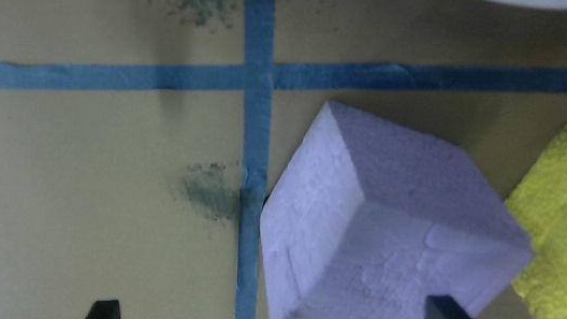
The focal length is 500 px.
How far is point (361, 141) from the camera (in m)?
0.160
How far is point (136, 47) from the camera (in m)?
0.172
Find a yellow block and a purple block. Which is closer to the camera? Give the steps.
Yellow block: pixel (544, 270), depth ≈ 17.7 cm
Purple block: pixel (389, 270), depth ≈ 14.3 cm
Compare the depths: 14.3 < 17.7
Closer: purple block
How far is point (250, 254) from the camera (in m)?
0.224
